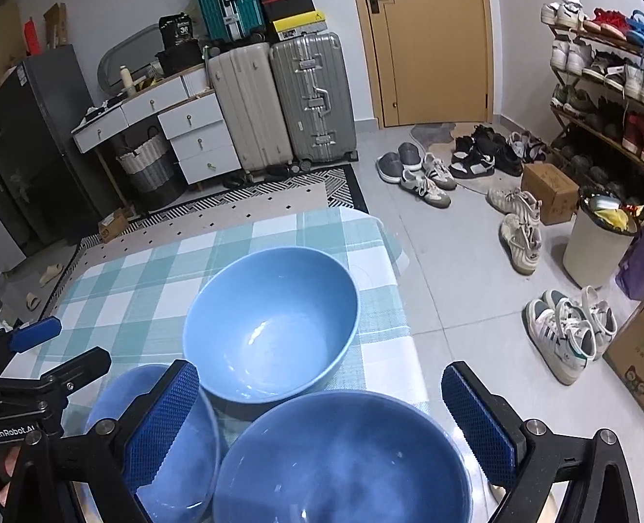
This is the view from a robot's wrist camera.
lens-to-point 160,157 distance	1.48 meters
nearer item, point 114,186 vs point 328,479	Point 328,479
point 352,179 depth (from camera)	1.42 meters
point 123,140 range from camera	1.60 meters
more distant: point 321,225 or point 305,167	Point 305,167
real distance point 305,167 to point 160,157	0.87 meters
